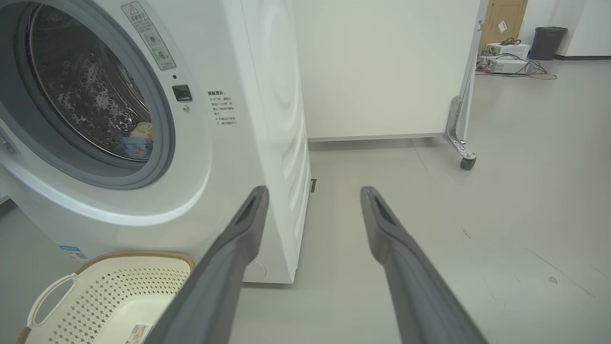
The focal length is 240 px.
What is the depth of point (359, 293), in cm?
55.4
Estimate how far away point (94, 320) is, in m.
0.50
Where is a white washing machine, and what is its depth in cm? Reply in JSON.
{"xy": [153, 124], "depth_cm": 35.0}
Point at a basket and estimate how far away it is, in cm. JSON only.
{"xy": [113, 304], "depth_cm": 54.5}
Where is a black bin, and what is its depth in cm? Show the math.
Location: (548, 35)
Edges: (544, 59), (552, 26)
Size in pixels = √((552 − 544)² + (59 − 26)²) = 34 px
Physical size ≈ 26.3 cm
Distance from the camera = focal length × physical size / size in pixels = 240 × 26.3 / 34 = 185.6 cm
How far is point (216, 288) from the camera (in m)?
0.07
